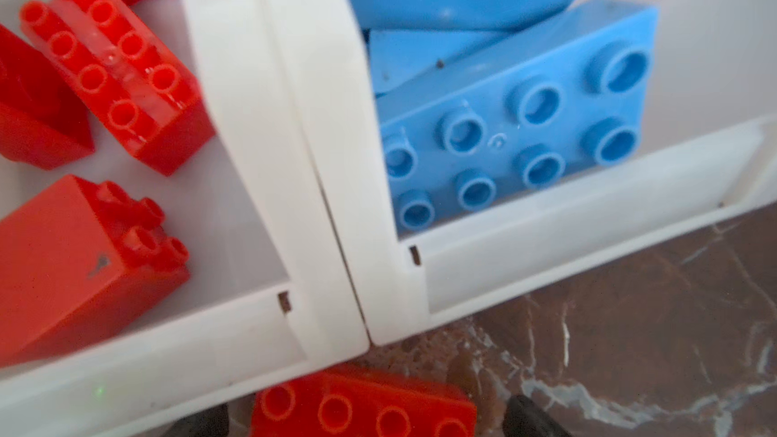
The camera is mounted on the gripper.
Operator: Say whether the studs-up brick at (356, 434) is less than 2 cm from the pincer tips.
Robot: yes
